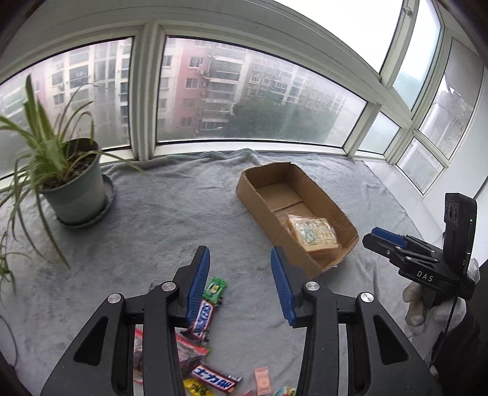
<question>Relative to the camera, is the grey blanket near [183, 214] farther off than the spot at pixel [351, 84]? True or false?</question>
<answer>false</answer>
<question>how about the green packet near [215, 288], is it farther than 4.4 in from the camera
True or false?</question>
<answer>true</answer>
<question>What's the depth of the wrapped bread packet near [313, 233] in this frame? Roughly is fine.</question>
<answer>0.34 m</answer>
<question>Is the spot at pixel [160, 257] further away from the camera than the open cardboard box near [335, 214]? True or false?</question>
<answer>false</answer>
